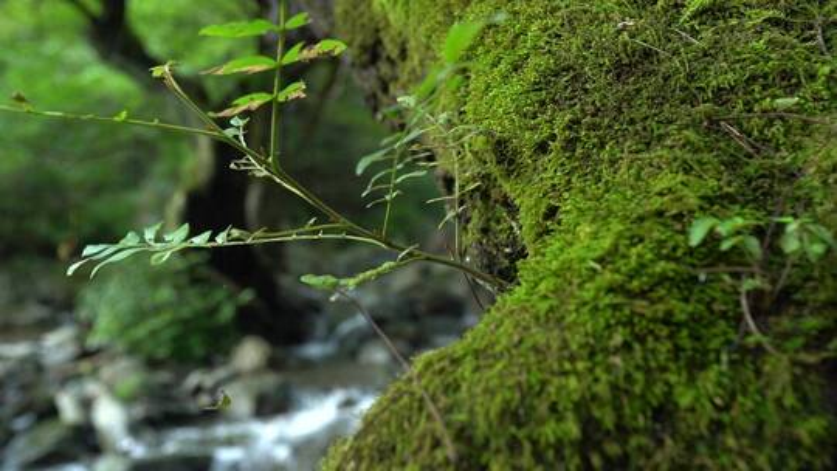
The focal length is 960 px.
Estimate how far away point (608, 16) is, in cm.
66.5
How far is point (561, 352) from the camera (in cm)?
54.4
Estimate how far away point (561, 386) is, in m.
0.54
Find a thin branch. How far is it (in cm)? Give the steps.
Pixel: (411, 375)
Edges: (341, 290), (456, 460)
Apparent span = sqrt((456 - 341)**2 + (460 - 290)**2) = 205 px
Physical span ~ 11.5 cm
Distance = focal length * physical span / apparent span = 960 * 11.5 / 205 = 53.9 cm
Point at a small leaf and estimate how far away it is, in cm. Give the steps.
Pixel: (239, 28)
Edges: (199, 33), (275, 27)
Apparent span = sqrt((275 - 199)**2 + (33 - 27)**2) = 76 px
Physical span ~ 4.5 cm
Distance = focal length * physical span / apparent span = 960 * 4.5 / 76 = 56.8 cm
